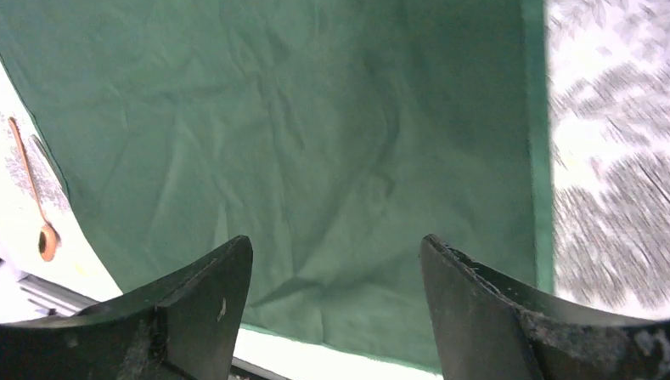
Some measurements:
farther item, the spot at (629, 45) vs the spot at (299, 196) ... the spot at (299, 196)
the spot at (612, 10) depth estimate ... 14 centimetres
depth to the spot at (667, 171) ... 15 centimetres
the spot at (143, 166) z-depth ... 33 centimetres
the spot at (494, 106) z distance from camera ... 17 centimetres
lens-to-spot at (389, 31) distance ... 18 centimetres
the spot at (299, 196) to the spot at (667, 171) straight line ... 20 centimetres
